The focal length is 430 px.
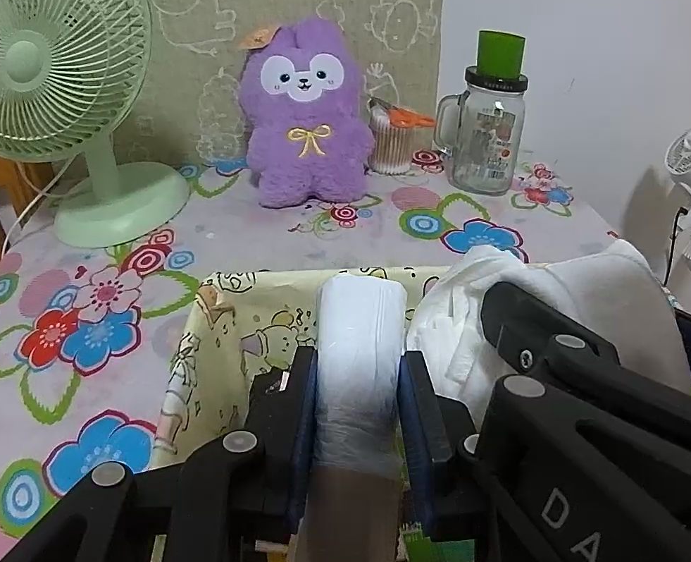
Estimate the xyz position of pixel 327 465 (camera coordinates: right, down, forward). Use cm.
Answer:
(-0.4, 4.3, 9.6)

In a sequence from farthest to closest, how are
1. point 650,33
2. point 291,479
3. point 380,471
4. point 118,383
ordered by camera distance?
1. point 650,33
2. point 118,383
3. point 380,471
4. point 291,479

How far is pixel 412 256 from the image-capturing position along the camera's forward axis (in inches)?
15.43

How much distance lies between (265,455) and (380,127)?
45.8 cm

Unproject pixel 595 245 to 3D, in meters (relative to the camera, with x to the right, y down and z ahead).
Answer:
(0.265, -0.033, 0.404)

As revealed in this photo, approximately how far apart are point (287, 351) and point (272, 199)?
24.4cm

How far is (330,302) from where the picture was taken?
0.127 metres

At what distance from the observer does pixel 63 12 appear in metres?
0.228

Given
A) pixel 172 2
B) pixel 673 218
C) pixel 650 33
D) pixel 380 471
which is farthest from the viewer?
pixel 673 218

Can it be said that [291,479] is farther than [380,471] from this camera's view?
No

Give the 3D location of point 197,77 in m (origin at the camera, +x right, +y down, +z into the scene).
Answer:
(-0.189, -0.252, 0.480)

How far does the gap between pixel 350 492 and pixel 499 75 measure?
0.437 m

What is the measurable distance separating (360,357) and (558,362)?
5.1 cm

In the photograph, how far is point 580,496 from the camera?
48mm

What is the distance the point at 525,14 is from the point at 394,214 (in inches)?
13.89

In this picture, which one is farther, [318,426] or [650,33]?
[650,33]

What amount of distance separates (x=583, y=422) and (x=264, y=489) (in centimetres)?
5.7

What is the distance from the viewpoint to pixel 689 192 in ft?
1.722

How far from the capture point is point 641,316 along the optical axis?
0.097m

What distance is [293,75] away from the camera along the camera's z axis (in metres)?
0.419

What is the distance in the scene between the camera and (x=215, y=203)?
0.464 metres

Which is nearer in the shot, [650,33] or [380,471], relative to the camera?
[380,471]

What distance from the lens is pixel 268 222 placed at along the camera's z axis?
43.4 cm
